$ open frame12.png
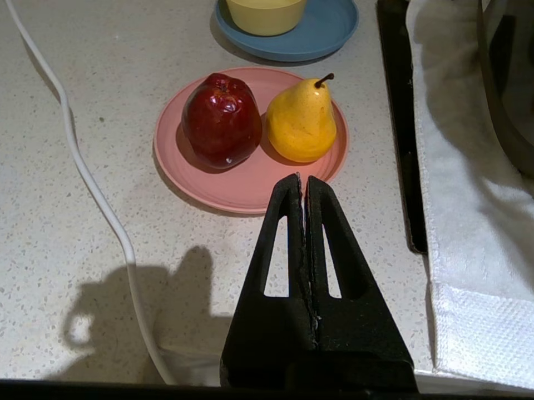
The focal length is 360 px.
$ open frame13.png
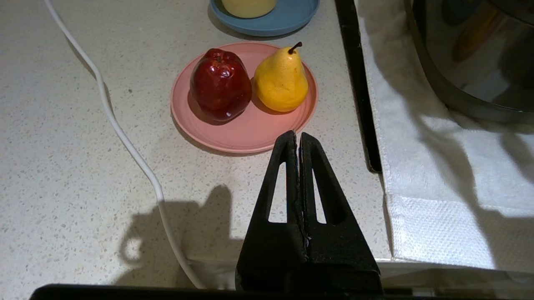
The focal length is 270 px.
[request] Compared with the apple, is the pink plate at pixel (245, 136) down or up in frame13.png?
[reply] down
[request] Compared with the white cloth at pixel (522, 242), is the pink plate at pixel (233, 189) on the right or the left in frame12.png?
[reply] left
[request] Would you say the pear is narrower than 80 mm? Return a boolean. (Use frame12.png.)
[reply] true
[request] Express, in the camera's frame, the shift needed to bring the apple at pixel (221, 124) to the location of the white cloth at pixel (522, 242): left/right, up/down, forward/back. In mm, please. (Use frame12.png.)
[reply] 269 to the right, 103 down, 12 forward
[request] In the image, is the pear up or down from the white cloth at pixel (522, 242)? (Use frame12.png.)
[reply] up
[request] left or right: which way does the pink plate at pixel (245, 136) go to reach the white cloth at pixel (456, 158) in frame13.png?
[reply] right
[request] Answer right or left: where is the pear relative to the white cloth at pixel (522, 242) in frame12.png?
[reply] left
